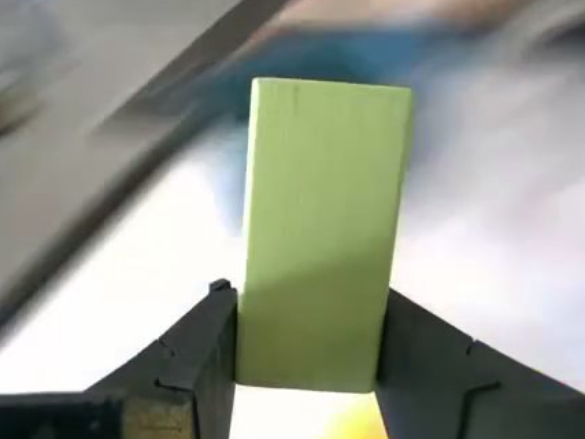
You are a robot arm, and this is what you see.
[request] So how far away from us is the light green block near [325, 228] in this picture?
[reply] 3.5 inches
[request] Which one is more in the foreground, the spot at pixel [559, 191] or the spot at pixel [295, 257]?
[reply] the spot at pixel [295, 257]
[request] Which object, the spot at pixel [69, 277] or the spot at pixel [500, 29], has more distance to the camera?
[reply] the spot at pixel [500, 29]
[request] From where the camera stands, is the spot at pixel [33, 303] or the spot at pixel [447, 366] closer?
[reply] the spot at pixel [447, 366]
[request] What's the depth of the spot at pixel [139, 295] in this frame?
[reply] 14.3 inches
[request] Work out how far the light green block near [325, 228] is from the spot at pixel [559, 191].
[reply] 14.6 inches
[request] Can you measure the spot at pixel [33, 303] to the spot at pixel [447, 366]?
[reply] 15.7 inches
